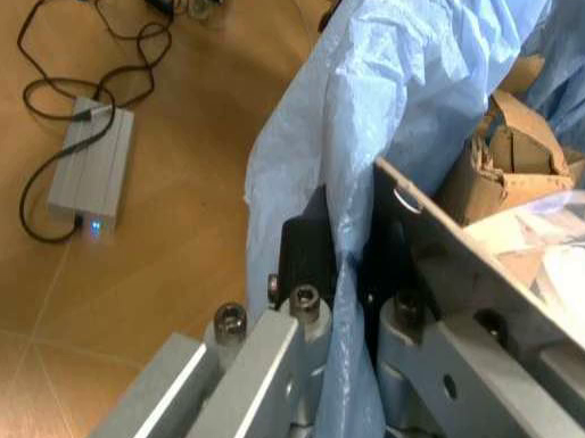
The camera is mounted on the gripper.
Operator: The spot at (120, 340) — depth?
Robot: Its depth is about 77.2 cm.
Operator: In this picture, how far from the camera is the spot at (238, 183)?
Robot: I'd estimate 106.1 cm.
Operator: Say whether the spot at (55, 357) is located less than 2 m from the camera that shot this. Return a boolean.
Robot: true
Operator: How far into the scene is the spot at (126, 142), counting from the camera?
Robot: Around 91.8 cm.
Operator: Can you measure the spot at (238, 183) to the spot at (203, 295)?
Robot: 28.2 cm
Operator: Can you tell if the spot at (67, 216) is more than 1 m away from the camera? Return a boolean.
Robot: false
